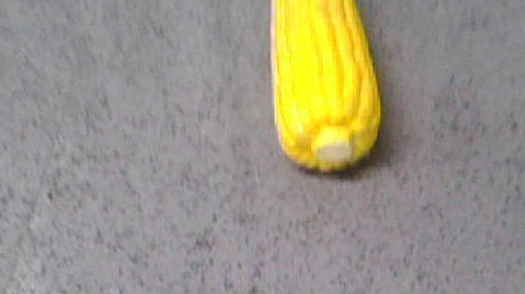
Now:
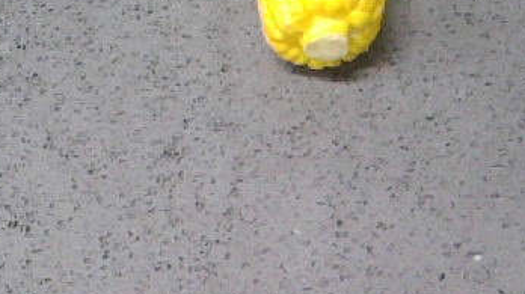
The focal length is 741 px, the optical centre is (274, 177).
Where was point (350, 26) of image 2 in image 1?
[352, 134]
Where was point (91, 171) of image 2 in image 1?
[135, 260]
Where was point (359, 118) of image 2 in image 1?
[364, 209]
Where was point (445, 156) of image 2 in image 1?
[439, 239]
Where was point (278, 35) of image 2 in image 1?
[292, 143]
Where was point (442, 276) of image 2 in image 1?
out of view
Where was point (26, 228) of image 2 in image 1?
out of view
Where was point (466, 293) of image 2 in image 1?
out of view
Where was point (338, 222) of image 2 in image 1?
out of view
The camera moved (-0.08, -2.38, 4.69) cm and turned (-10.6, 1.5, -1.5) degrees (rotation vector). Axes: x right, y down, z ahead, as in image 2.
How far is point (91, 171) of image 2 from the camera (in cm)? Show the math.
Same point in image 1: (135, 260)
Lens distortion: small
With the camera's turn undone = (135, 260) rotated by (10.6, -1.5, 1.5) degrees = (115, 119)
Shift in y = 119 - 171 = -52 px
Pixels from centre = 119 - 177 = -58 px
Depth = (focal length * move down - pixels from centre * move ahead) / shift = (741 * (-2.38) - (-58) * 4.69) / (-52) = (-1763.58 - (-272.02)) / (-52) = -1491.56 / (-52) = 28.7 cm
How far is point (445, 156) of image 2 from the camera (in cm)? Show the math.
Same point in image 1: (439, 239)
Lens distortion: small
With the camera's turn undone = (439, 239) rotated by (10.6, -1.5, 1.5) degrees = (419, 106)
Shift in y = 106 - 156 = -50 px
Pixels from centre = 106 - 177 = -71 px
Depth = (focal length * move down - pixels from centre * move ahead) / shift = (741 * (-2.38) - (-71) * 4.69) / (-50) = (-1763.58 - (-332.99)) / (-50) = -1430.59 / (-50) = 28.6 cm
